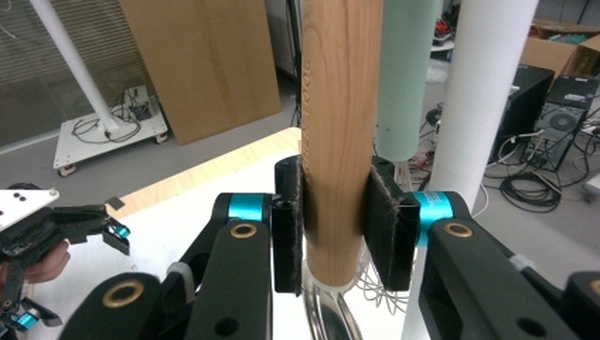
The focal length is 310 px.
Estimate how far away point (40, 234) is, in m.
0.343
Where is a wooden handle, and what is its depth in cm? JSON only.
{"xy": [343, 21], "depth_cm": 7.4}
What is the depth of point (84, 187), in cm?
173.9
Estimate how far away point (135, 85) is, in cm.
229.6
